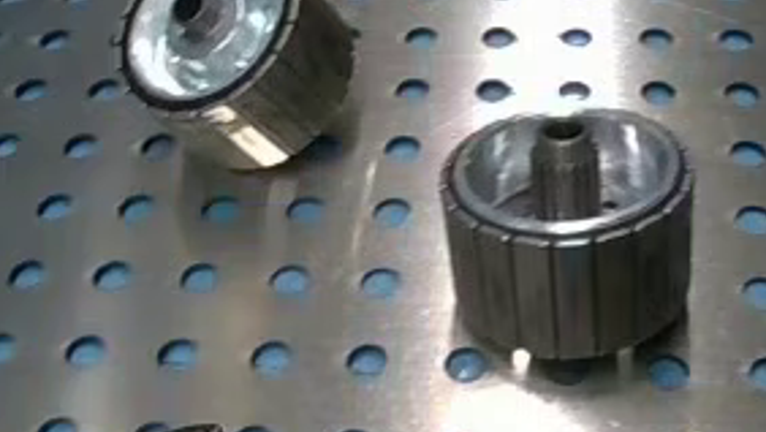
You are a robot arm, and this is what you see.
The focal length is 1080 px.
- the metal roller near (566, 210) est. width: 34 millimeters
